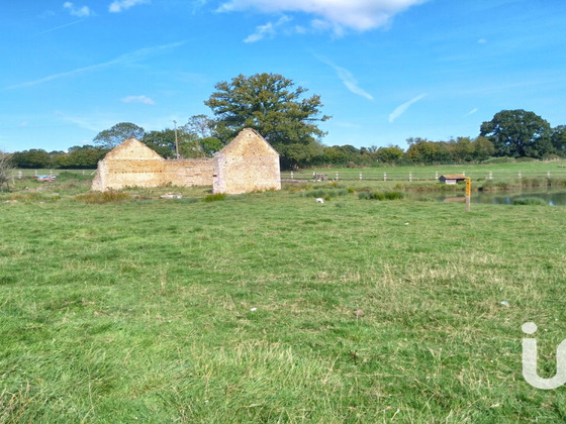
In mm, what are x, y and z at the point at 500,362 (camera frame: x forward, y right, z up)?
(3172, 1605, -1114)

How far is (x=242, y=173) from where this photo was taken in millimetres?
27833

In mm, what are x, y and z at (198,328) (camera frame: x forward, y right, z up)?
(3979, -792, -1093)

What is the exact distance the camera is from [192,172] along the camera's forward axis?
37.2 meters

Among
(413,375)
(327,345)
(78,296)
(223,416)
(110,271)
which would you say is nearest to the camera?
(223,416)

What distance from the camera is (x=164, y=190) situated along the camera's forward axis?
31.3 m

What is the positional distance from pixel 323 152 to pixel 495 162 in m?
25.7

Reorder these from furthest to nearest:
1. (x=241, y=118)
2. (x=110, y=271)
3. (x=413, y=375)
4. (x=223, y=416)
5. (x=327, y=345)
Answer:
1. (x=241, y=118)
2. (x=110, y=271)
3. (x=327, y=345)
4. (x=413, y=375)
5. (x=223, y=416)

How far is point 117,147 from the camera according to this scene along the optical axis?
111 feet

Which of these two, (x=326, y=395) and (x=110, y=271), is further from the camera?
(x=110, y=271)

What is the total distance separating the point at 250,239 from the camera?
913 centimetres

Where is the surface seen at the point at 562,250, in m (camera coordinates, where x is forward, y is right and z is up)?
(7.23, 4.68, -0.65)

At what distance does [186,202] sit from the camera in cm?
2052

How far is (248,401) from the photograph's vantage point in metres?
2.63

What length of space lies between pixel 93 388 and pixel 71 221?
37.9ft

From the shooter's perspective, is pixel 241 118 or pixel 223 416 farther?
pixel 241 118

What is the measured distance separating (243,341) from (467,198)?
13431mm

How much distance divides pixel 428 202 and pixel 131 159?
24.5 metres

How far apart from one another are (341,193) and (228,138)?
108 ft

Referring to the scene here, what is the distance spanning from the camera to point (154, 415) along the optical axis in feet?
8.08

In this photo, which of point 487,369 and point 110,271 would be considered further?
point 110,271

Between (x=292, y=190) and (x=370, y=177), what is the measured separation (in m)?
20.5

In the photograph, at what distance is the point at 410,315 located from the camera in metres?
4.25
